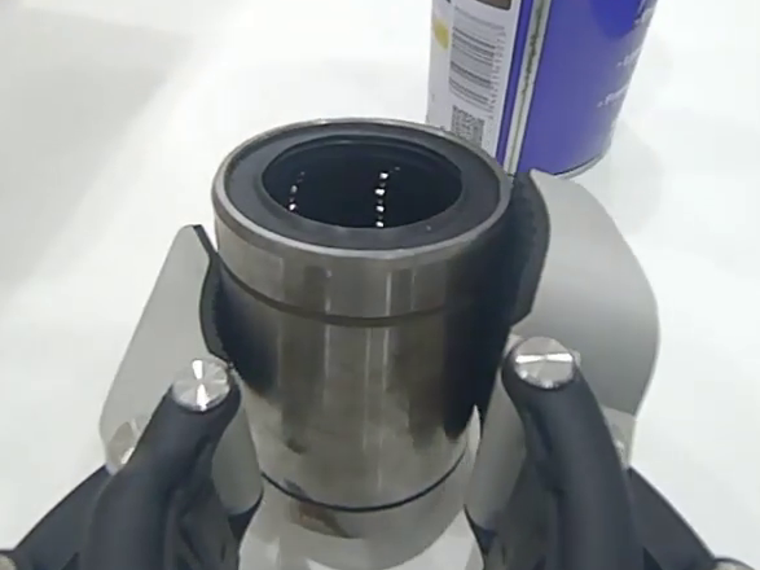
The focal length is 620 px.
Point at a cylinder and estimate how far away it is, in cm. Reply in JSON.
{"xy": [355, 239], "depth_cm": 9.1}
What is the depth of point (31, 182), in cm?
21.8
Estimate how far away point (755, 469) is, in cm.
14.0
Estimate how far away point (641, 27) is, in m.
0.169
